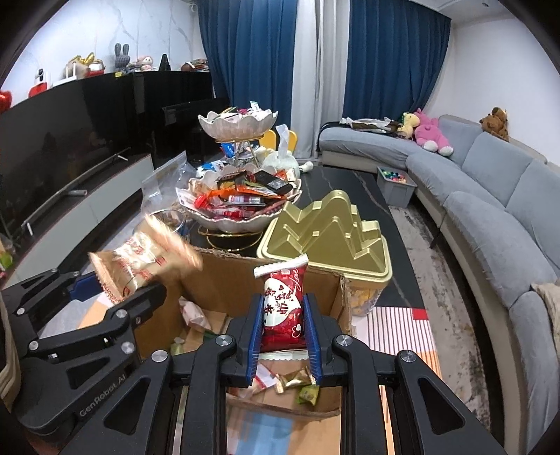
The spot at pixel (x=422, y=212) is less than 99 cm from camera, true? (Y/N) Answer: N
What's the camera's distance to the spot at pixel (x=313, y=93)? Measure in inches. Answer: 75.4 in
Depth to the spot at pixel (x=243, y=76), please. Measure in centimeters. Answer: 187.0 cm
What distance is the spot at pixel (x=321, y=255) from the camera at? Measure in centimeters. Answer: 29.7 cm
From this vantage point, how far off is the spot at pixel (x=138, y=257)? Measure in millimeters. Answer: 124 mm
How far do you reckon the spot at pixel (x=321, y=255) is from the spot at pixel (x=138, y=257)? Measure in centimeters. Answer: 23.0 cm
